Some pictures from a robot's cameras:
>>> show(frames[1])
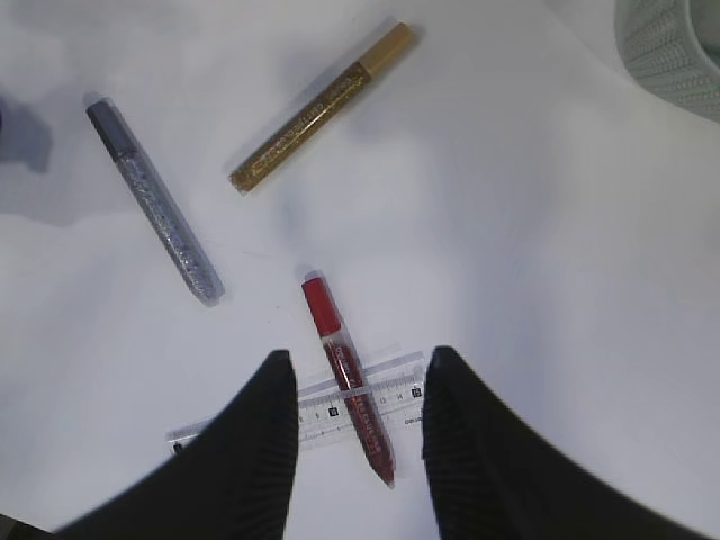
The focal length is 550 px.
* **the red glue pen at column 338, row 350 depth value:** 32.1 cm
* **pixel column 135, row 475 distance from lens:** 34.5 cm
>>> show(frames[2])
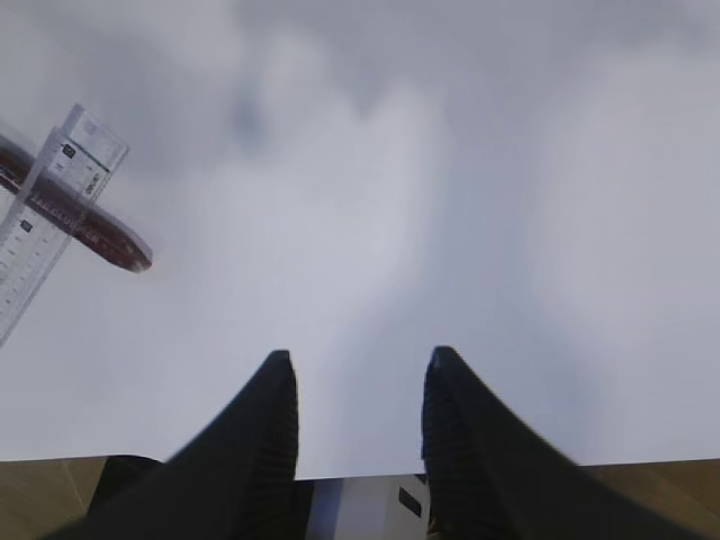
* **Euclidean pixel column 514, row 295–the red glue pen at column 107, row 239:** 19.1 cm
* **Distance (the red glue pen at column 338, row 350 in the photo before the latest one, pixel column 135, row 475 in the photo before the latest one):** 15.2 cm
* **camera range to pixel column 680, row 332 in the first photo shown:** 32.1 cm
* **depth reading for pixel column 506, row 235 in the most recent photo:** 24.3 cm
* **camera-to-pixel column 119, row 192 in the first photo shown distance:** 32.8 cm
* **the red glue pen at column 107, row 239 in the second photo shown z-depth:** 26.0 cm
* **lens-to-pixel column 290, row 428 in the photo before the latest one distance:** 10.8 cm
